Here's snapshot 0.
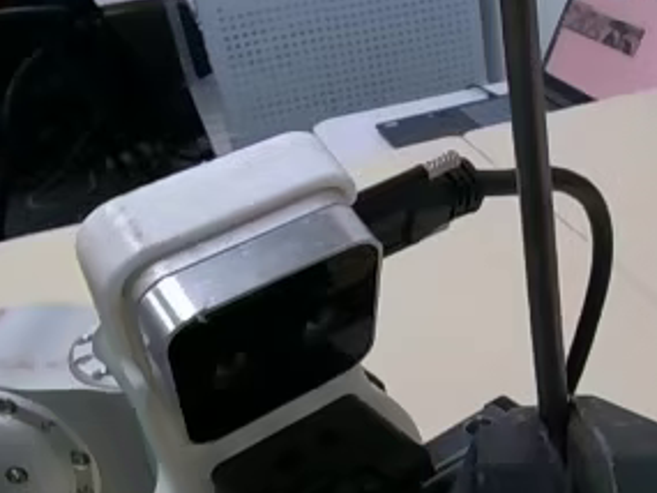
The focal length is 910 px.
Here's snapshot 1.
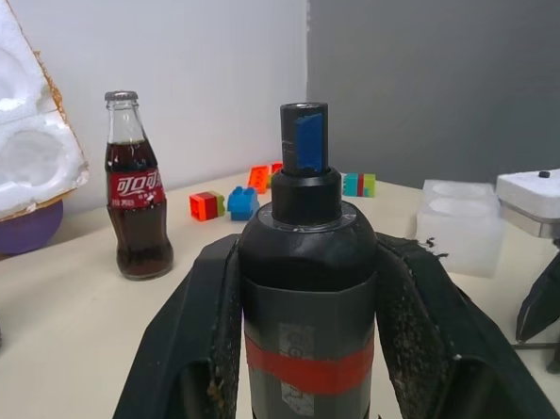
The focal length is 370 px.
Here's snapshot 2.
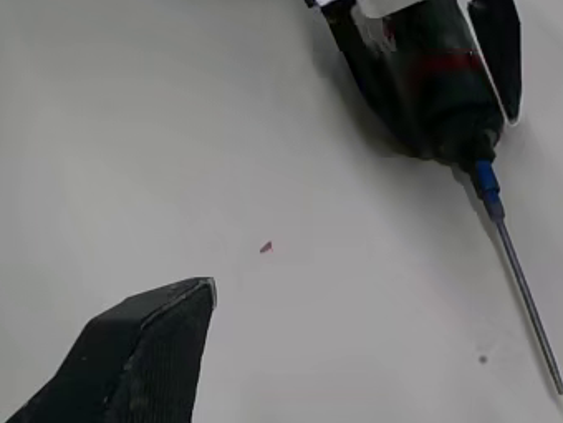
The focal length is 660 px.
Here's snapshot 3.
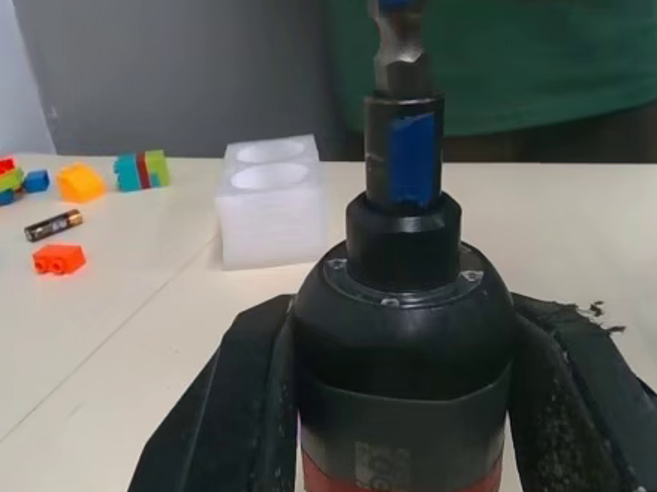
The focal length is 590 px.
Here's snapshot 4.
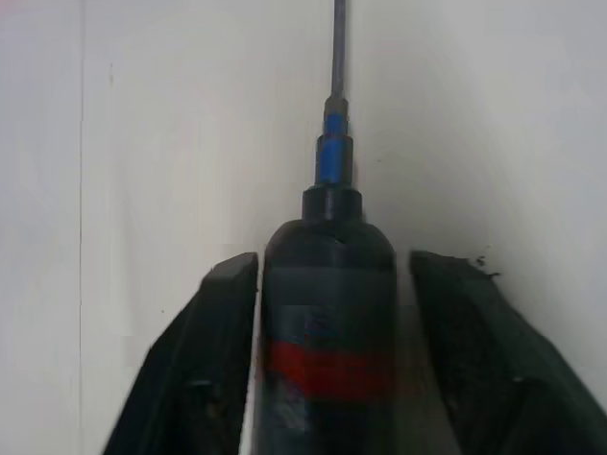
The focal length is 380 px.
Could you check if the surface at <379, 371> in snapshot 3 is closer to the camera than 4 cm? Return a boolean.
False

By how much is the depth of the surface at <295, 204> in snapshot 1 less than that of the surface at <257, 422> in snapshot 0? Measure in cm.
9.5

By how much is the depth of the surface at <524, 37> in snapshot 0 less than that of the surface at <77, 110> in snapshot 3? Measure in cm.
82.4

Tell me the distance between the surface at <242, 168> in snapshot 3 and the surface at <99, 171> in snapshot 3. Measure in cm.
32.9

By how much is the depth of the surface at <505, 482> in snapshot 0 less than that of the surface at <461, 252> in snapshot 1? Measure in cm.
30.1

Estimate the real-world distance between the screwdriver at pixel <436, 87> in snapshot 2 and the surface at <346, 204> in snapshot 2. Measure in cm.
6.1

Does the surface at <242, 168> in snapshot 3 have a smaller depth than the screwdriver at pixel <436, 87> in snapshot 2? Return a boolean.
False

